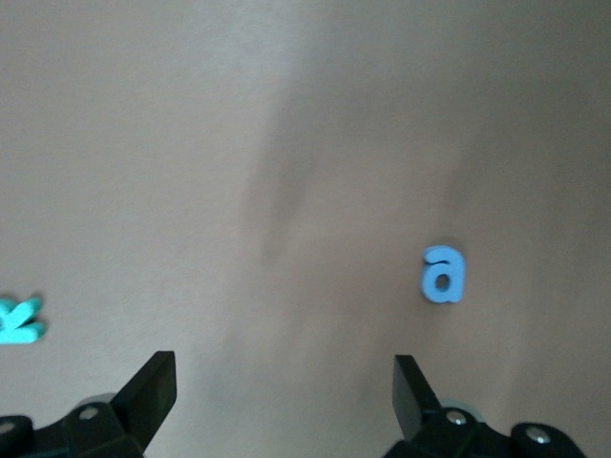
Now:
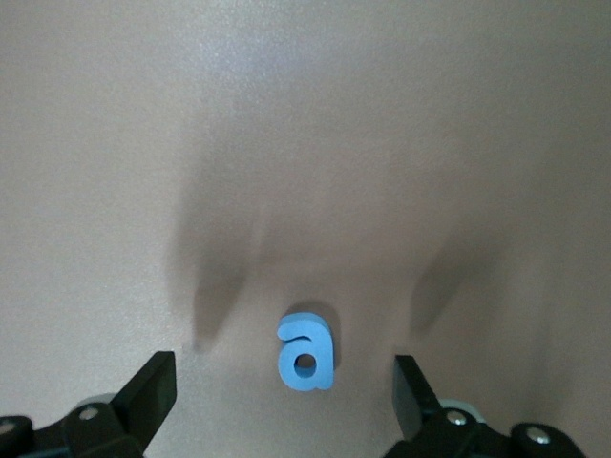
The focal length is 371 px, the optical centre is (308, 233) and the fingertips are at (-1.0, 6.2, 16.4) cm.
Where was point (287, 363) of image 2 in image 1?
[430, 281]
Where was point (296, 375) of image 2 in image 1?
[435, 291]
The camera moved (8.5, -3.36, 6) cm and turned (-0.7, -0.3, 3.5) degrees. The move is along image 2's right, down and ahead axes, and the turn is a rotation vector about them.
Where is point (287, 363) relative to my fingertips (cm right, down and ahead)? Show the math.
Match in image 1: (430, 281)
Lens distortion: small
Without the rotation = (430, 281) rotated by (0.7, 0.3, -3.5) degrees = (435, 269)
Disparity in x = 435 - 287 = 148 px
Pixels from centre = 435 - 308 = 127 px
Depth = (focal length × move right - pixels from centre × move ahead) / disparity = (371 × 8.5 - 127 × 6) / 148 = (3153.5 - 762) / 148 = 2391.5 / 148 = 16.2 cm
Right of the camera = (x - centre x) × depth / focal length = (287 - 308) × 16.2 / 371 = -0.9 cm
Down from the camera = (y - centre y) × depth / focal length = (363 - 233) × 16.2 / 371 = 5.7 cm
Offset = (right, down, depth) - fingertips = (-0.9, 5.7, 16.2) - (-1.0, 6.2, 16.4) = (0.1, -0.5, -0.2) cm
Would the fingertips close on that exact spot? yes
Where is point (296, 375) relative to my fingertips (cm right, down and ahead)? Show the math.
Match in image 1: (435, 291)
Lens distortion: small
Without the rotation = (435, 291) rotated by (0.7, 0.3, -3.5) degrees = (440, 279)
Disparity in x = 440 - 296 = 144 px
Pixels from centre = 440 - 308 = 132 px
Depth = (focal length × move right - pixels from centre × move ahead) / disparity = (371 × 8.5 - 132 × 6) / 144 = (3153.5 - 792) / 144 = 2361.5 / 144 = 16.4 cm
Right of the camera = (x - centre x) × depth / focal length = (296 - 308) × 16.4 / 371 = -0.5 cm
Down from the camera = (y - centre y) × depth / focal length = (375 - 233) × 16.4 / 371 = 6.3 cm
Offset = (right, down, depth) - fingertips = (-0.5, 6.3, 16.4) - (-1.0, 6.2, 16.4) = (0.5, 0.1, 0.0) cm
Would the fingertips close on that exact spot? yes
